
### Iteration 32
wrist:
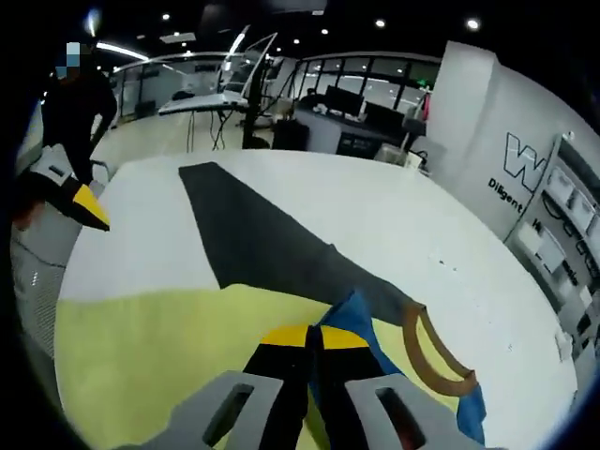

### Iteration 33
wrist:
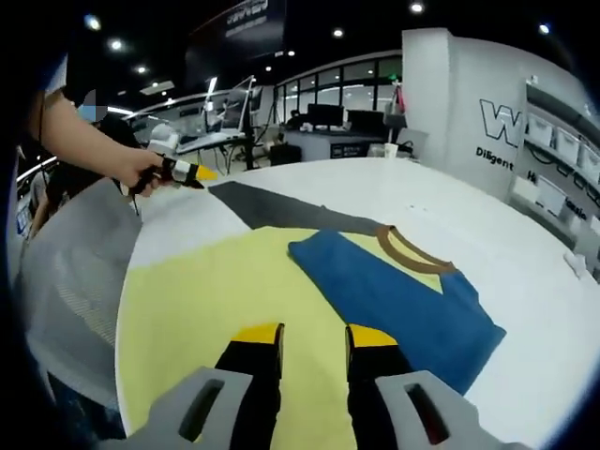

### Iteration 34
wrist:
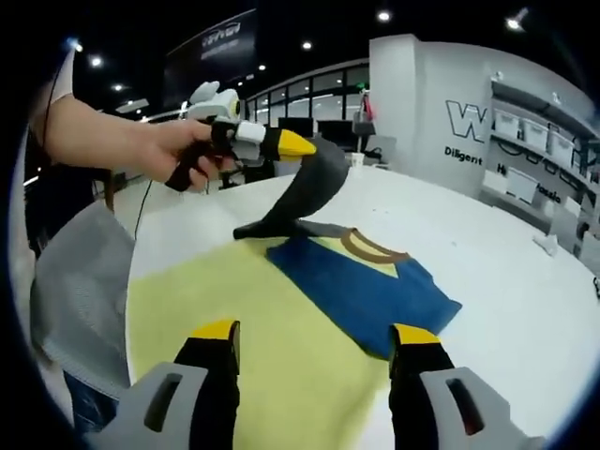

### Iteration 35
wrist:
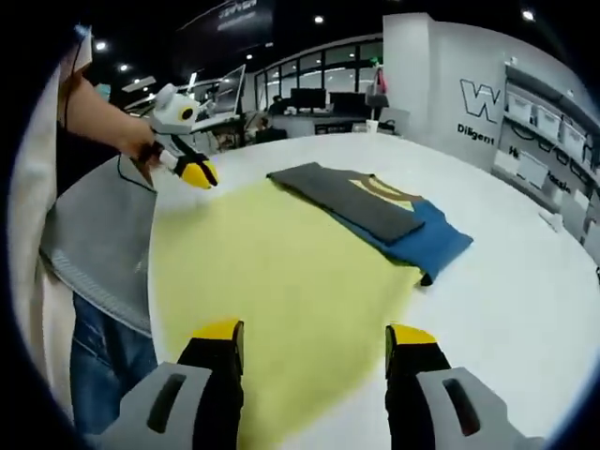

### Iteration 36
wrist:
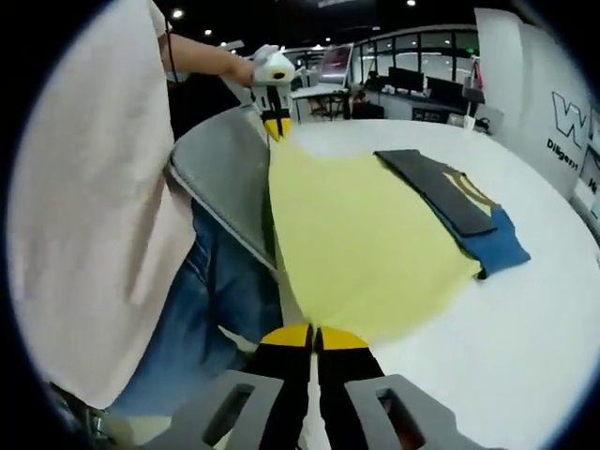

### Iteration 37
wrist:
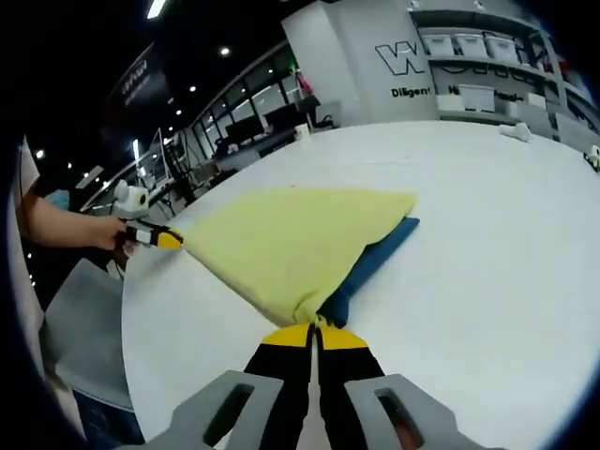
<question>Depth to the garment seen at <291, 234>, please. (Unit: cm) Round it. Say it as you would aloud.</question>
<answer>Twenty-three centimetres.</answer>
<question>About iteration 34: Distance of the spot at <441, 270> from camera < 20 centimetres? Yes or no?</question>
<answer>No.</answer>
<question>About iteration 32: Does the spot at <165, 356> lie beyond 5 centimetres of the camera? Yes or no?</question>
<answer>Yes.</answer>
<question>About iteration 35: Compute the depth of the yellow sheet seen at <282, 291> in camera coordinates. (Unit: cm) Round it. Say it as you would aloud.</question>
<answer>Eighteen centimetres.</answer>
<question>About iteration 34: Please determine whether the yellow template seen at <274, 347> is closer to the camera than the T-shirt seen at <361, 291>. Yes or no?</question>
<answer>Yes.</answer>
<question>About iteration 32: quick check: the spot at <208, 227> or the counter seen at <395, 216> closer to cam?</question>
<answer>The spot at <208, 227>.</answer>
